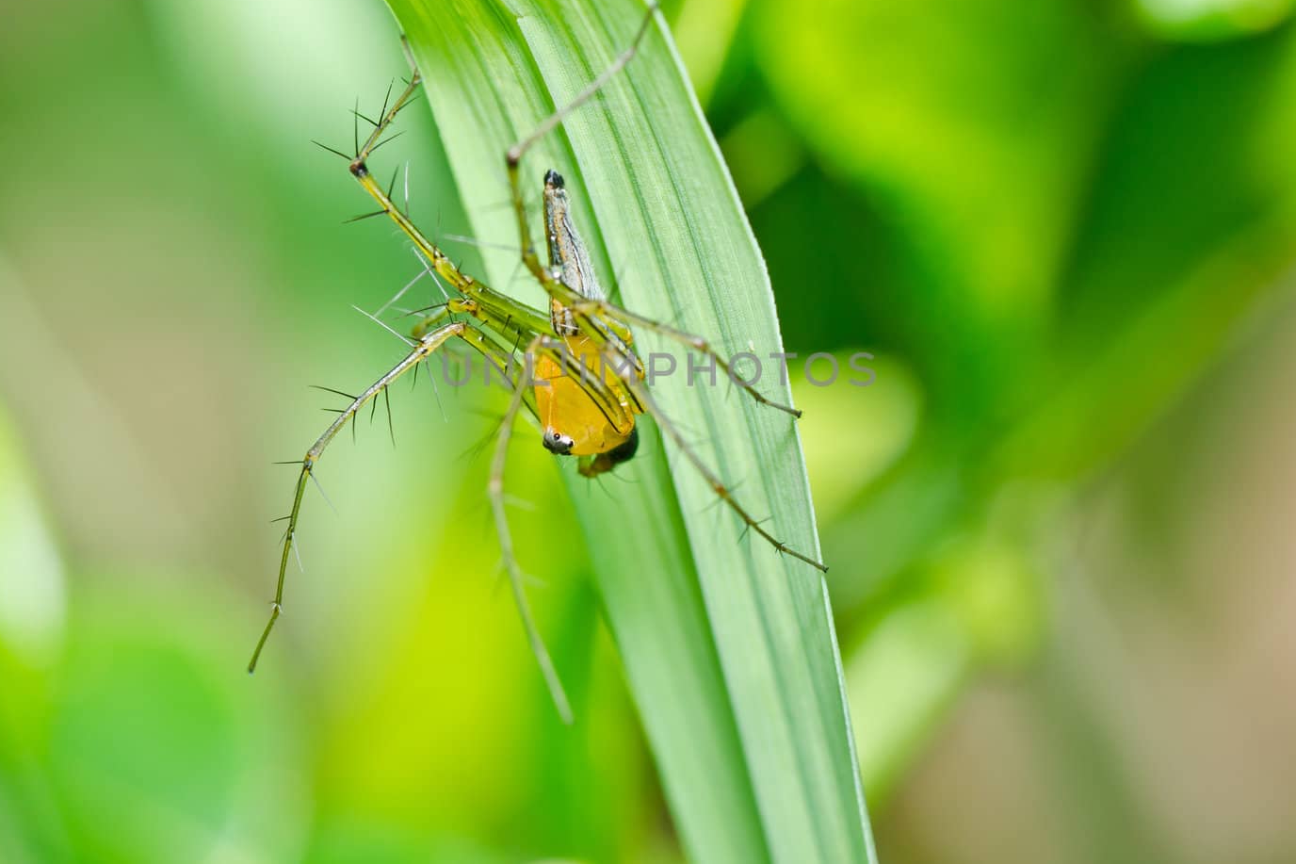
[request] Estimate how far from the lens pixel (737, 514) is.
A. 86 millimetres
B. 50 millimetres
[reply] B
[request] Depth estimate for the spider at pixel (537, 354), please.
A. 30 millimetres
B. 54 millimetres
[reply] B
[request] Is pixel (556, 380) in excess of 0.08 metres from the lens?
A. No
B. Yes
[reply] A
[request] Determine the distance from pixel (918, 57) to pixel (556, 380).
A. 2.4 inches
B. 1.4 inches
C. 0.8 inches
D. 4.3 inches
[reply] B
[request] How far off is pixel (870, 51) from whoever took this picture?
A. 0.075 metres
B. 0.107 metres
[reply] A
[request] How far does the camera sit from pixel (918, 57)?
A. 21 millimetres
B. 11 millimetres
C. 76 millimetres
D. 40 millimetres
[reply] C
